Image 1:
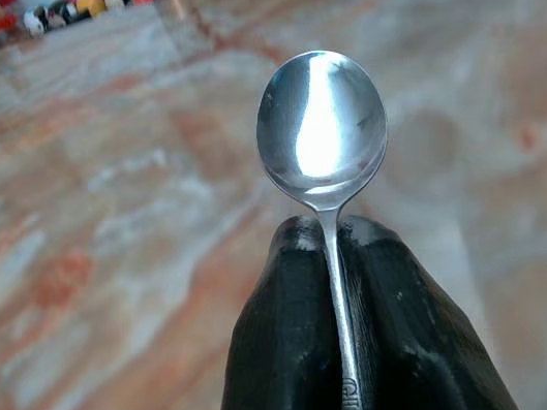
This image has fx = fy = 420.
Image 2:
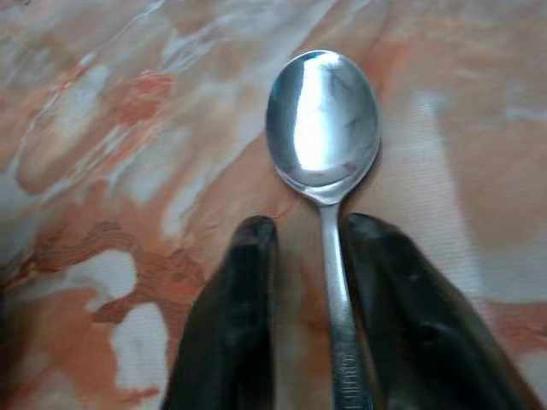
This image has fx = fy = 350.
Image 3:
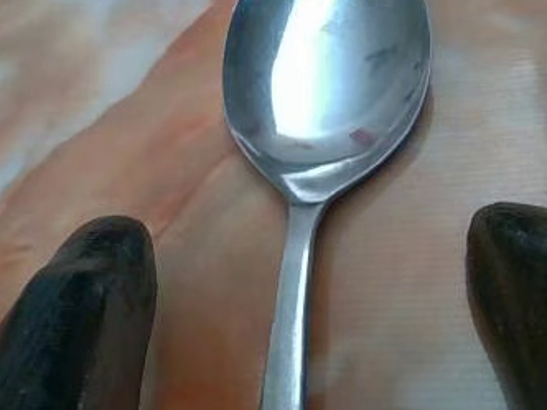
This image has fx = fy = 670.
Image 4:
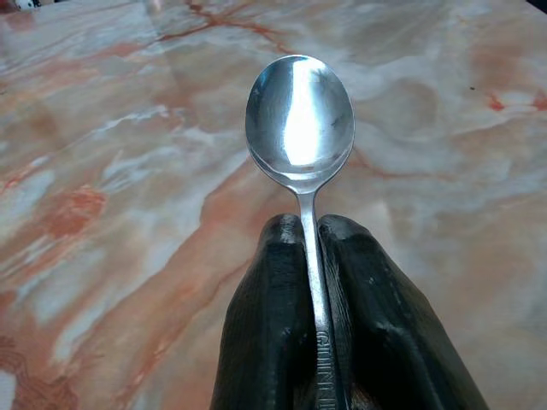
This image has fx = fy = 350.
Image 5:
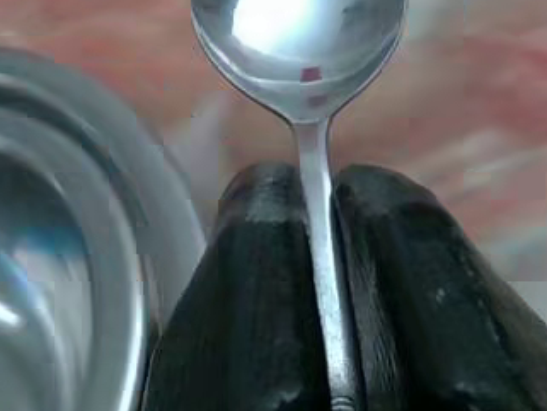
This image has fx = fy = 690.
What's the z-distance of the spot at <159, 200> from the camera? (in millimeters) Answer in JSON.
{"value_mm": 115}

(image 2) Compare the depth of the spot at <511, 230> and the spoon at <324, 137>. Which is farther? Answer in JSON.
{"value": "spoon at <324, 137>"}

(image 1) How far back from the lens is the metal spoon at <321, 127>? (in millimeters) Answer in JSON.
{"value_mm": 120}

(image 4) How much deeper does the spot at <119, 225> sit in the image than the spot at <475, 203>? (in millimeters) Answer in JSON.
{"value_mm": 35}

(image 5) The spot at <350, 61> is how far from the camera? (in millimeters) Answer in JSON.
{"value_mm": 118}

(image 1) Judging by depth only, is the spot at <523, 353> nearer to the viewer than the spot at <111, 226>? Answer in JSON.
{"value": true}

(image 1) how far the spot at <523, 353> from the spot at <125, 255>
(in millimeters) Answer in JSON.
{"value_mm": 207}

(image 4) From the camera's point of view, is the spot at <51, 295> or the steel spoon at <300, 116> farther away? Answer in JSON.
{"value": "spot at <51, 295>"}

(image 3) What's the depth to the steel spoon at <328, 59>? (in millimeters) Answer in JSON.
{"value_mm": 127}

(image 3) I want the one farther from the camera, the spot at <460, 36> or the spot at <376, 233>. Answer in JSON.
{"value": "spot at <460, 36>"}

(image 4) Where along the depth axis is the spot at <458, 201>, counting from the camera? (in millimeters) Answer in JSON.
{"value_mm": 167}

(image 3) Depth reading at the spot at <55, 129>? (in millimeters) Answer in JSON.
{"value_mm": 152}

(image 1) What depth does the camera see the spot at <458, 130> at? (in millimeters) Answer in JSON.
{"value_mm": 237}

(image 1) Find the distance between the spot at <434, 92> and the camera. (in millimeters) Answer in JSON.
{"value_mm": 273}

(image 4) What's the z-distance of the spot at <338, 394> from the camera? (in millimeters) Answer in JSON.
{"value_mm": 68}

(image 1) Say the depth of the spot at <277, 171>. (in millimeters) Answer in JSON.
{"value_mm": 123}

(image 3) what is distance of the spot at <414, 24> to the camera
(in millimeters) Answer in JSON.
{"value_mm": 129}

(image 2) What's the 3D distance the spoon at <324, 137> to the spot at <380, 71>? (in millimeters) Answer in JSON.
{"value_mm": 42}

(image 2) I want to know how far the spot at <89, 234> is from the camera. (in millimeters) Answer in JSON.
{"value_mm": 151}

